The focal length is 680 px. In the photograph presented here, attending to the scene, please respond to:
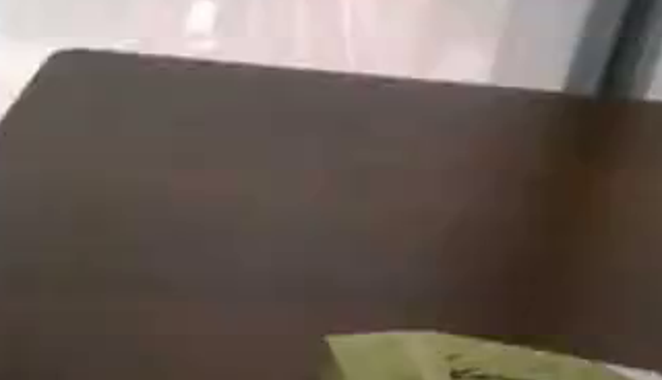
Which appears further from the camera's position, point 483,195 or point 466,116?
point 466,116

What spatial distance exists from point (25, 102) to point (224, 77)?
149 mm

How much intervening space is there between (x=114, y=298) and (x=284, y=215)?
11.4 cm

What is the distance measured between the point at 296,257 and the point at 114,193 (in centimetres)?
12.4

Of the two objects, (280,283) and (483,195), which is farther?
(483,195)

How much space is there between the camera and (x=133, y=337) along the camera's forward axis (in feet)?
1.05

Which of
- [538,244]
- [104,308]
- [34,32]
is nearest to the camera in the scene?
[104,308]

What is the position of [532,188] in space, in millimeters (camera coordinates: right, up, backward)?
(134, 0, -456)

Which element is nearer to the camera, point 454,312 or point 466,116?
point 454,312

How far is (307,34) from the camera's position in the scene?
721 mm

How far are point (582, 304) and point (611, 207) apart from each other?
0.350ft

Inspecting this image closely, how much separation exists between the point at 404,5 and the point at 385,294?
426mm

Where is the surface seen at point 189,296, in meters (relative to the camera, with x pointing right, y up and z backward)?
(-0.073, -0.055, -0.347)

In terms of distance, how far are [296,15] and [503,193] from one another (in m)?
0.35

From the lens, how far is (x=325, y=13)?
710 millimetres

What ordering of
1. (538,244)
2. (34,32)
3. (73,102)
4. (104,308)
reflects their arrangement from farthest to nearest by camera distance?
1. (34,32)
2. (73,102)
3. (538,244)
4. (104,308)

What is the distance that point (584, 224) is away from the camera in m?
0.43

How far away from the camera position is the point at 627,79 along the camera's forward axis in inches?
29.98

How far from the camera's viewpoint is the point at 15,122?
1.561 feet

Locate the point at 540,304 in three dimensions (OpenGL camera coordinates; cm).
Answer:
(11.3, -6.2, -36.2)

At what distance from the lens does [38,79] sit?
0.53 m

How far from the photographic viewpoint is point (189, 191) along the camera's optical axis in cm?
42.4

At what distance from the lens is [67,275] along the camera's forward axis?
354 millimetres
